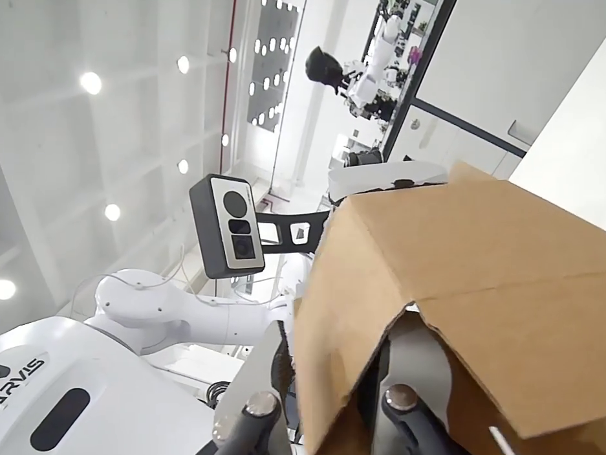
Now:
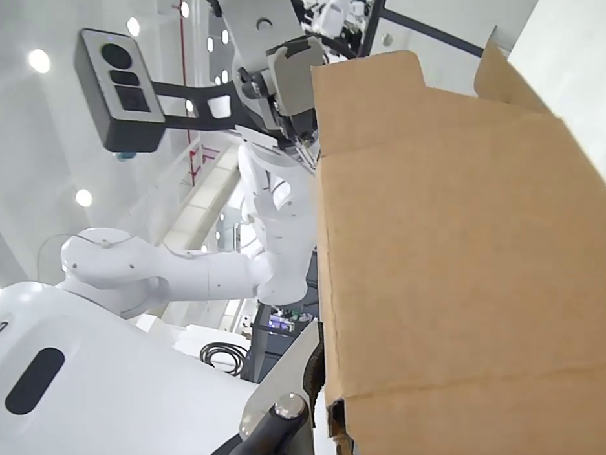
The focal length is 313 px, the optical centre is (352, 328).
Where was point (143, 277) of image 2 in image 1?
[168, 320]
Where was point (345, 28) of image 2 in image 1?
[378, 96]
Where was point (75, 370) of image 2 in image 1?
[98, 411]
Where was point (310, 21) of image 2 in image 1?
[347, 85]
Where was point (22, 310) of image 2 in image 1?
[56, 348]
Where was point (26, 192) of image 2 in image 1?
[58, 202]
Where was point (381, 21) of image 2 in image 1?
[412, 107]
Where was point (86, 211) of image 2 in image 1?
[112, 227]
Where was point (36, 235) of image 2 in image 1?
[60, 243]
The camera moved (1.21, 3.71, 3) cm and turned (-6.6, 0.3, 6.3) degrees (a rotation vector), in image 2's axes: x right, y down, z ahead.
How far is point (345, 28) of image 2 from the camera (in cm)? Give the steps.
Match in image 1: (378, 96)
Lens distortion: too large to triangulate
Depth ≈ 157.5 cm
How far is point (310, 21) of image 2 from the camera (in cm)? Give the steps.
Match in image 1: (347, 85)
Lens distortion: too large to triangulate
Depth ≈ 161.7 cm
